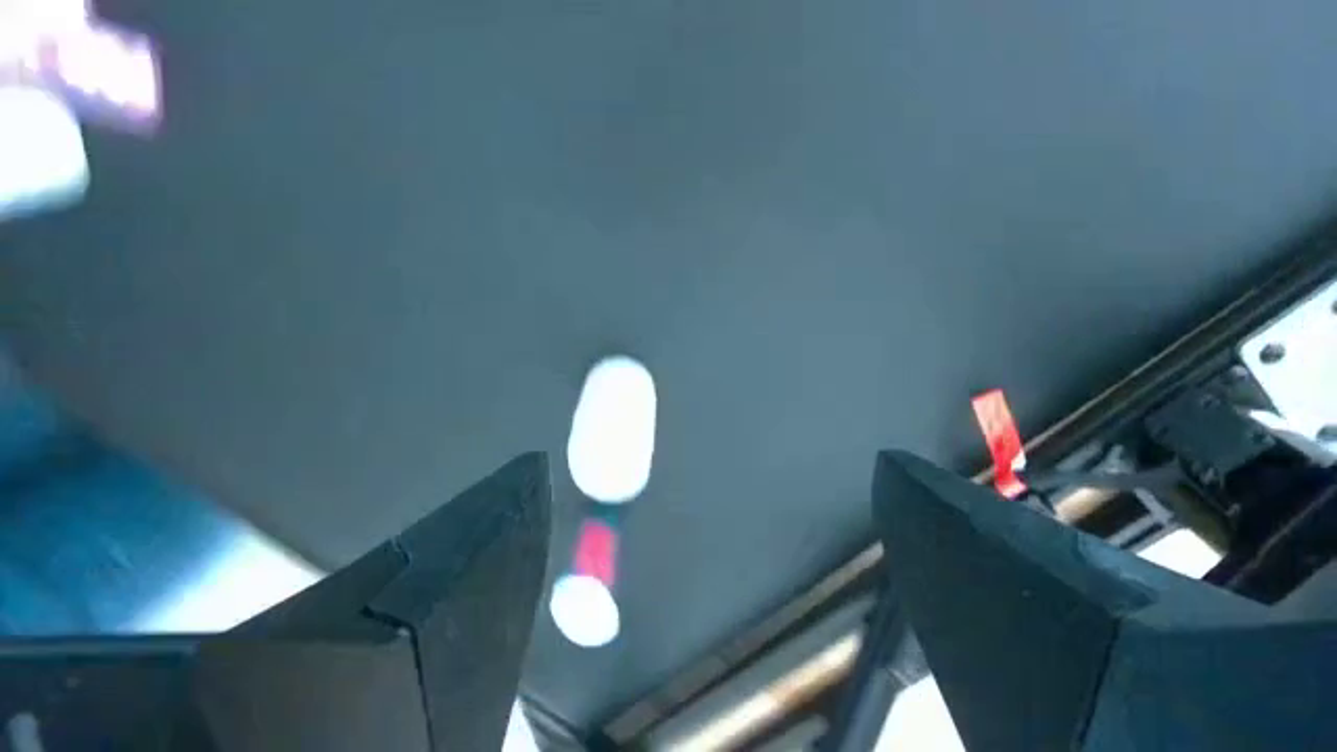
### What's the actual width across the white cap at (581,604)?
3.2 centimeters

### Guess how far the white cap at (581,604) is from the lens.
31.7 centimeters

